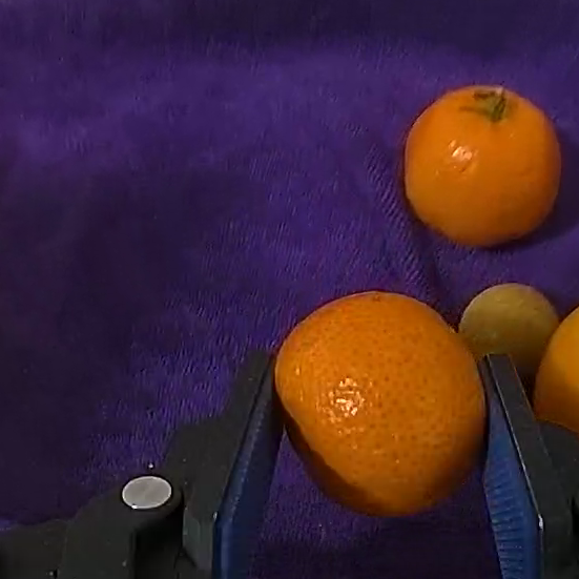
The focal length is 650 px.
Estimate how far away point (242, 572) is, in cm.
7.4
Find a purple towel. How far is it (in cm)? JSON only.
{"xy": [187, 163], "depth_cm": 21.0}
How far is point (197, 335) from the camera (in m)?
0.168
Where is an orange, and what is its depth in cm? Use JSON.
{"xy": [379, 386], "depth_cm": 9.8}
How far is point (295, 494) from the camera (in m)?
0.138
